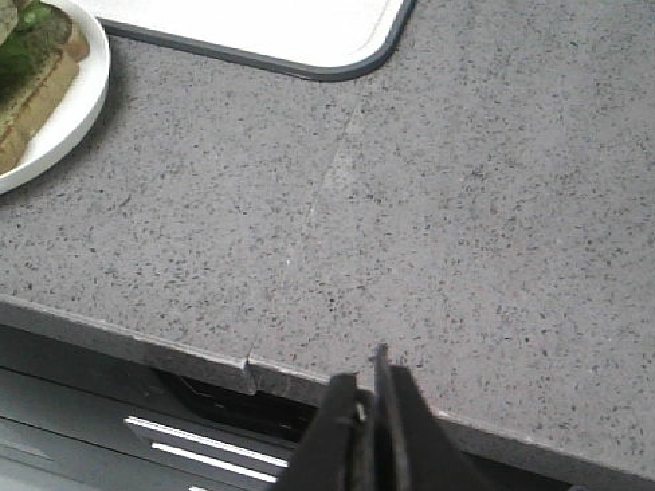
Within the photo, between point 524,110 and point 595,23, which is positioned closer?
point 524,110

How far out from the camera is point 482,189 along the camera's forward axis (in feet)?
1.214

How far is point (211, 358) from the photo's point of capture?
32.4 centimetres

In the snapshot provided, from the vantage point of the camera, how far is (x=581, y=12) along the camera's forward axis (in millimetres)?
449

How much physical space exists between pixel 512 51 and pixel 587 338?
0.206m

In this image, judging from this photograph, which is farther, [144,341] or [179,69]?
[179,69]

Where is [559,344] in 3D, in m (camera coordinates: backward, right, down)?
(-0.317, 0.112, 0.048)

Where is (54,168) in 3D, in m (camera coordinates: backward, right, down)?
(-0.391, -0.157, -0.044)

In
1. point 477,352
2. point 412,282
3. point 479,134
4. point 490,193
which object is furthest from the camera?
point 479,134

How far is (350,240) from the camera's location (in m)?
0.355

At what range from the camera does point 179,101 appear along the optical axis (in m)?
0.417

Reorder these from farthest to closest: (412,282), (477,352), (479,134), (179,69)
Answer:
(179,69) > (479,134) > (412,282) > (477,352)

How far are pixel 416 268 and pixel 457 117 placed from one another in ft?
0.367

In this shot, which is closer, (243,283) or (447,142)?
(243,283)

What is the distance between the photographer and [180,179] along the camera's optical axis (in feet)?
1.257

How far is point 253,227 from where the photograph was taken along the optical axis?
0.363m

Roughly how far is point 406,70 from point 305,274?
163mm

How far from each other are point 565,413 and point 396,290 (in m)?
0.099

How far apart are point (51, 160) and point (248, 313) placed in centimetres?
14.7

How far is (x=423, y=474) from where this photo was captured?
0.079 metres

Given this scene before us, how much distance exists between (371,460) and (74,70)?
1.291ft

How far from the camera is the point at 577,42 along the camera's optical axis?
43.3 cm

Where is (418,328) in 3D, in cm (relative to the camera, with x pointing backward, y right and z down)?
(-32.5, 4.5, 4.1)
